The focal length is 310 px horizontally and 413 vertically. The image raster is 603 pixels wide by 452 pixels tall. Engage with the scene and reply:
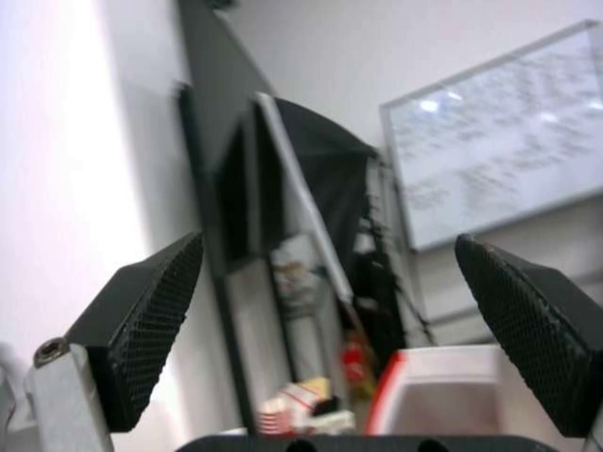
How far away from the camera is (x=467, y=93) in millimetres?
2277

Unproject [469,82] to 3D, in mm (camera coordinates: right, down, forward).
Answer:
(1259, -815, 2275)

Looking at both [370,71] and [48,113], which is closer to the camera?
[48,113]

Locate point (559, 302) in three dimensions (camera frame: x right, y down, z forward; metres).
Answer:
(0.067, 0.015, 0.079)

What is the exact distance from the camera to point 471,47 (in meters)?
2.37

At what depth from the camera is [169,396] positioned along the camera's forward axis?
726 mm

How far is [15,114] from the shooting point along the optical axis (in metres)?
0.75

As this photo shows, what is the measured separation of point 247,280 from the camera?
1.06 m

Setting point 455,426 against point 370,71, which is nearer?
point 455,426

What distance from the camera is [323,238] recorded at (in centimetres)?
115.5

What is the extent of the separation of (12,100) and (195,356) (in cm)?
67.0

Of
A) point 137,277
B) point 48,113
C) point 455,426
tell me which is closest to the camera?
point 137,277

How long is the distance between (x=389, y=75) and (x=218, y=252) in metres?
2.18

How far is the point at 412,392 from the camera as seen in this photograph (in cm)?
37.6

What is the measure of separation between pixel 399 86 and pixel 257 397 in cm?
216.6

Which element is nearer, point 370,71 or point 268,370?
point 268,370

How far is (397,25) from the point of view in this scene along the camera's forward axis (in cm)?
245.9

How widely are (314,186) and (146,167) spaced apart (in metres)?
0.61

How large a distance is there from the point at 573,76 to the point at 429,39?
3.363ft

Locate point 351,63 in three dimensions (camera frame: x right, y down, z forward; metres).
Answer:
(0.407, -1.022, 2.535)

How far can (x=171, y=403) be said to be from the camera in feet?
2.36

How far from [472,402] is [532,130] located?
8.195ft

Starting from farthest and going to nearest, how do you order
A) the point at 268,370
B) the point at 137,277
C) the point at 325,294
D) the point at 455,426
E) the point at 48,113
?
the point at 325,294, the point at 268,370, the point at 48,113, the point at 455,426, the point at 137,277
